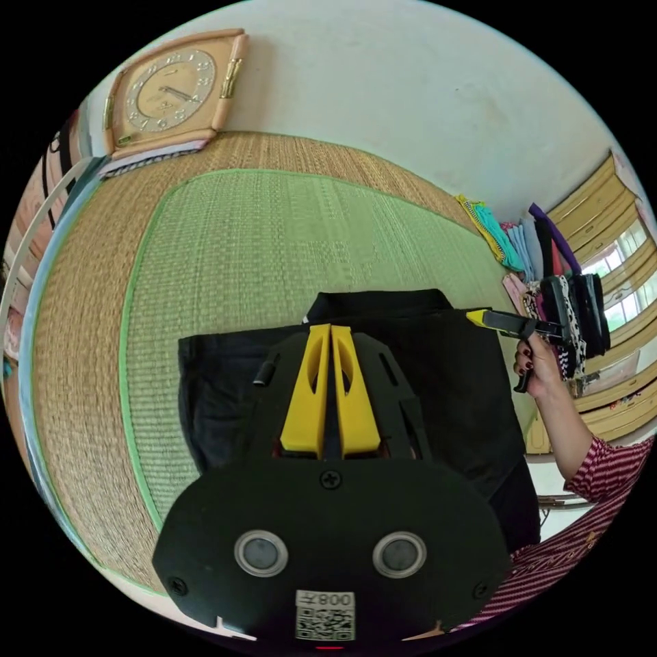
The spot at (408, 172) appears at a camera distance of 17 inches.
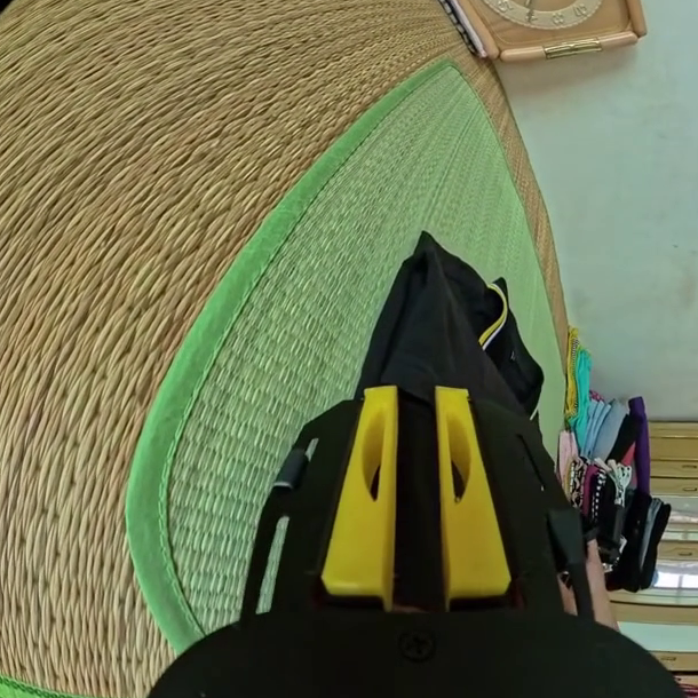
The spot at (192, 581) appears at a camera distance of 3 inches.
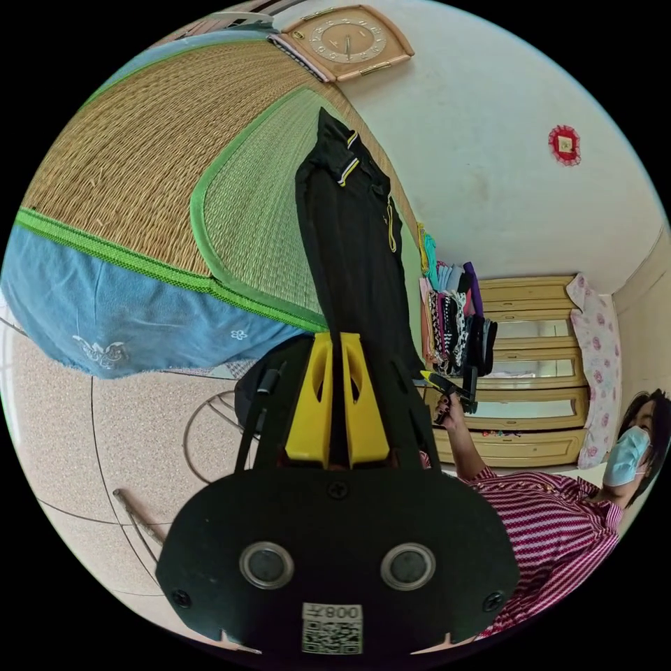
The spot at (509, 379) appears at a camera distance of 43 inches.
